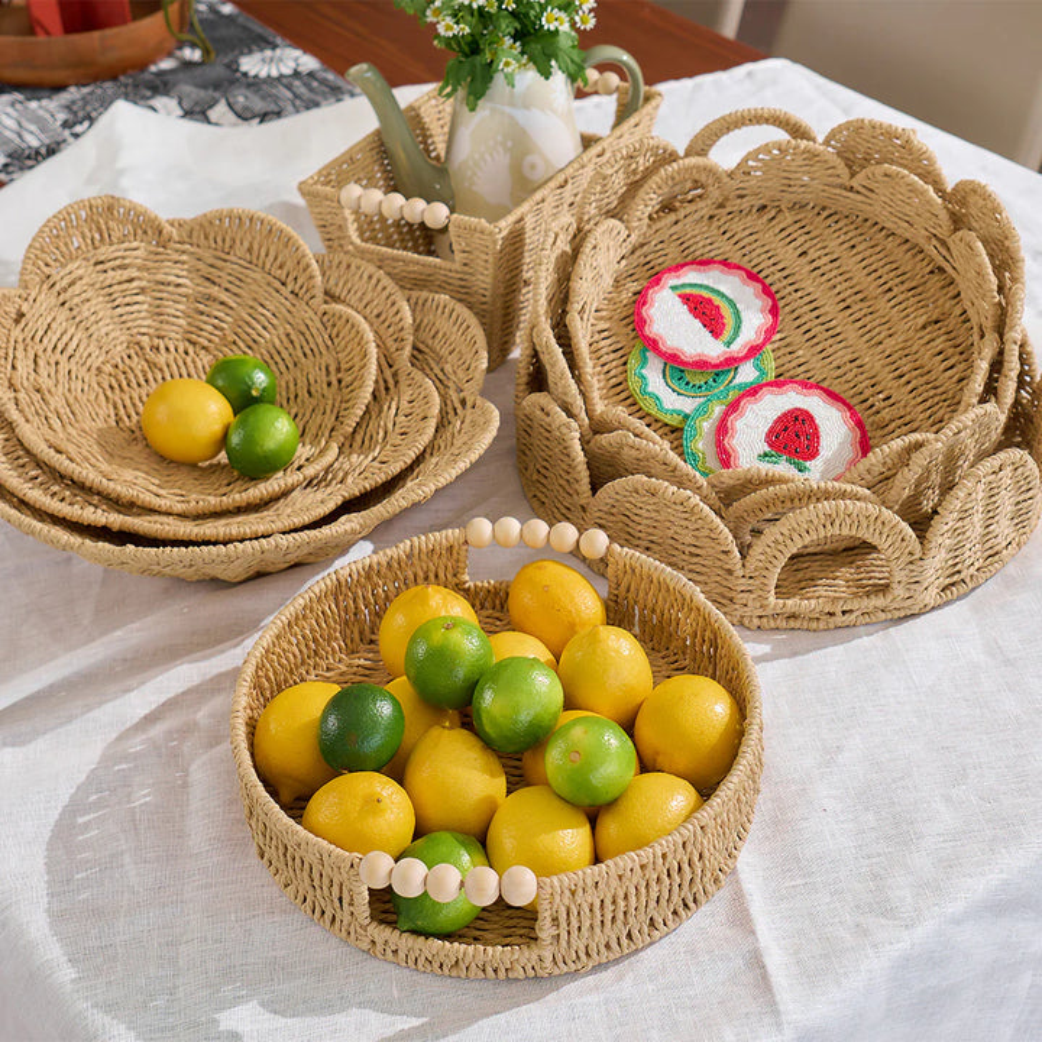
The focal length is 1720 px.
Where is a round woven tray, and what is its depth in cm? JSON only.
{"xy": [566, 899], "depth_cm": 89.5}
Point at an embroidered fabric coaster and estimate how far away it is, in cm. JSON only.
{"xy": [792, 430], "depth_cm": 120.3}
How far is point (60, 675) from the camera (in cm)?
110.6
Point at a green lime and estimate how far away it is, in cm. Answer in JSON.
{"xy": [424, 902], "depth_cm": 90.8}
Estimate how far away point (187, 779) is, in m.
1.04
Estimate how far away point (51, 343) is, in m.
1.23
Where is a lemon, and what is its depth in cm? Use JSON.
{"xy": [293, 741], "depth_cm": 98.0}
